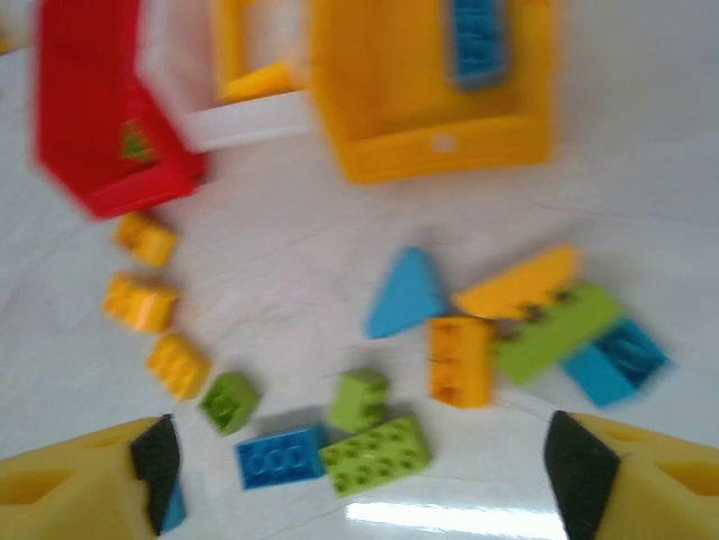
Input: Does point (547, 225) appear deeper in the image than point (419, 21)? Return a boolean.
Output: False
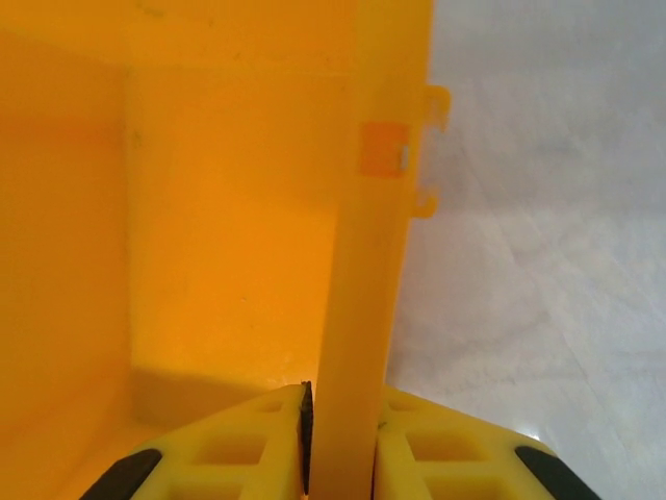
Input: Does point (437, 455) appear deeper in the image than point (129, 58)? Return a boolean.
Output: False
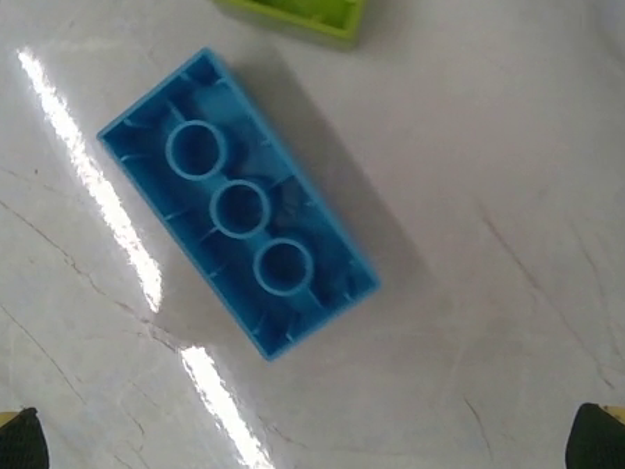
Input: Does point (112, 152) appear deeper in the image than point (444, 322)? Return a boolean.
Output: False
